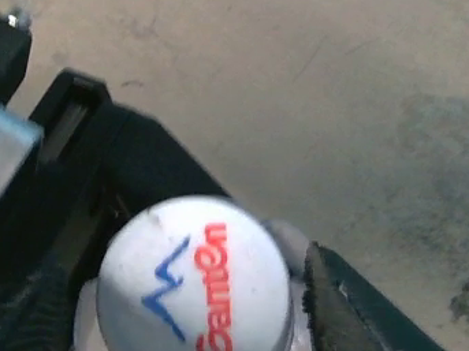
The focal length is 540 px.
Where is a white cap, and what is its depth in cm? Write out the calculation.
Location: (194, 310)
Endpoints: (97, 303), (290, 303)
Apparent size = 290 - 97 = 193 px
Physical size: about 3.0 cm
Depth = focal length * physical size / apparent size = 540 * 3.0 / 193 = 8.4 cm
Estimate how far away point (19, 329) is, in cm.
7.0
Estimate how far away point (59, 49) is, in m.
0.57
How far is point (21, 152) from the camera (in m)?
0.08
